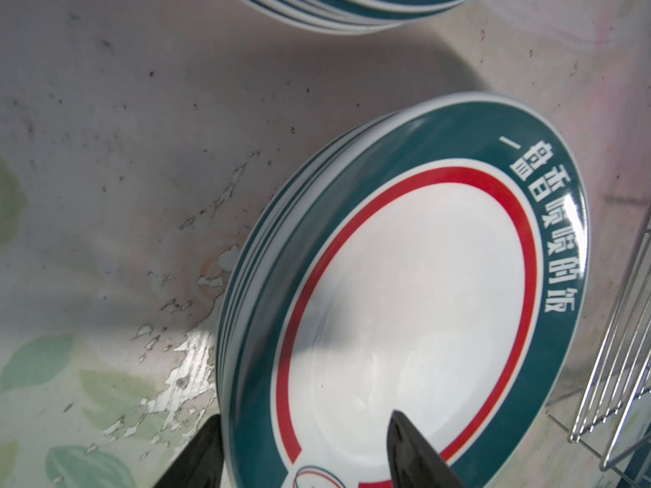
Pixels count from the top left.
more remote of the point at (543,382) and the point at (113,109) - the point at (543,382)
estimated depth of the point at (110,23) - 88 mm
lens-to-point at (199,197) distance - 109 mm
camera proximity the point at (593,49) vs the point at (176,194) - the point at (176,194)
